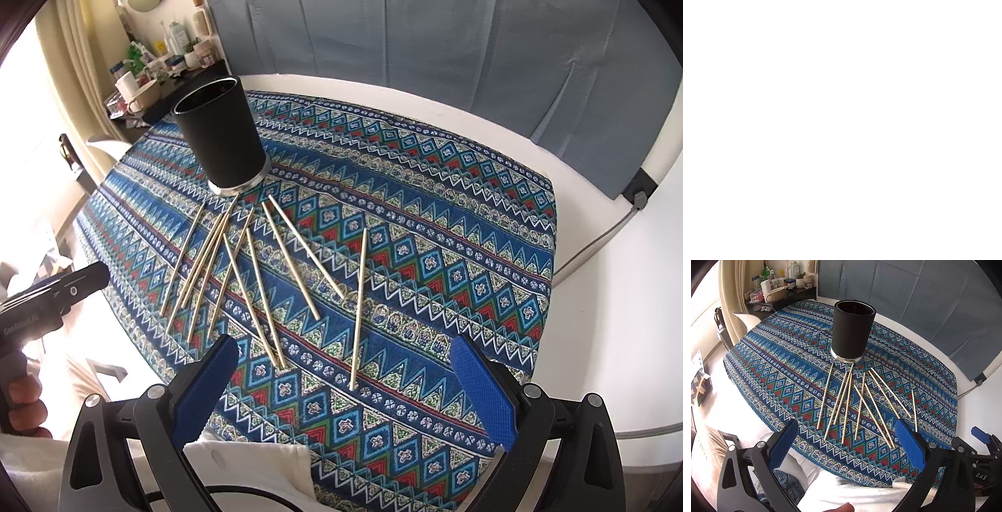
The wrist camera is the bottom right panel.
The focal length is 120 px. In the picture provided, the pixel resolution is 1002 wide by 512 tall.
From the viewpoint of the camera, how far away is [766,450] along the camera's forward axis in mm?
60

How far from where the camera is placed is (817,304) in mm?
547

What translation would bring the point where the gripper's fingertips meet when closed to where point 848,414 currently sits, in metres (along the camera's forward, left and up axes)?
(0.162, -0.006, -0.035)

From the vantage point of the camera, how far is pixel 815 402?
0.972 feet

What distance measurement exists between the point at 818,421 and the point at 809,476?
46.7cm

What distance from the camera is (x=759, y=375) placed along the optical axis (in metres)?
0.311

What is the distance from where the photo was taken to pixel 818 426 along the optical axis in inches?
10.50

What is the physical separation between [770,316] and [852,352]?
0.515 m

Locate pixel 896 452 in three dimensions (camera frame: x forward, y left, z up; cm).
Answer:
(25.6, -13.0, -17.1)

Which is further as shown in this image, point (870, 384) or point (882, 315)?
point (882, 315)

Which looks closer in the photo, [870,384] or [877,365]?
[870,384]

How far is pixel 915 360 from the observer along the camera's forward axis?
1.408ft

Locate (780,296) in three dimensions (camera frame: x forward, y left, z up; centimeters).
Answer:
(44.3, 36.4, 49.9)

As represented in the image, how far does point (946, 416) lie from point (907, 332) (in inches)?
18.13

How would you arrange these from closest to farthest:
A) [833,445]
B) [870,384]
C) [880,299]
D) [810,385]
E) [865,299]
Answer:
[833,445] → [810,385] → [870,384] → [880,299] → [865,299]

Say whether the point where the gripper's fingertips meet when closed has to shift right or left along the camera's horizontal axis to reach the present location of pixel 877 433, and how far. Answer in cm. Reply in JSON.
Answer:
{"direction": "right", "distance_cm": 7.8}

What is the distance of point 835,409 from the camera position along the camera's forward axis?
0.966 feet

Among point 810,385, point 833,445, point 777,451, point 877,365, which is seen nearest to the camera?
point 777,451

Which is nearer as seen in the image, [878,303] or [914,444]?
[914,444]

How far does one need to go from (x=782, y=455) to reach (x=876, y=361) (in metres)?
0.380

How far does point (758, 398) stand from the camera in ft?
0.904

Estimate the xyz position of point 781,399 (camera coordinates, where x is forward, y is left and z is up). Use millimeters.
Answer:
(287, 172, -36)

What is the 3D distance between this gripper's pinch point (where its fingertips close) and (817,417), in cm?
17.0

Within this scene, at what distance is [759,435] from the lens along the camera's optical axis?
51.1 centimetres

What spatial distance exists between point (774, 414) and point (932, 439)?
0.467m

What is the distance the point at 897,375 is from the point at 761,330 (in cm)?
61.4

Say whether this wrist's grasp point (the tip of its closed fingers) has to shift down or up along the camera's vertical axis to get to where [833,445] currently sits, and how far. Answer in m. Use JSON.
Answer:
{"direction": "down", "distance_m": 0.101}
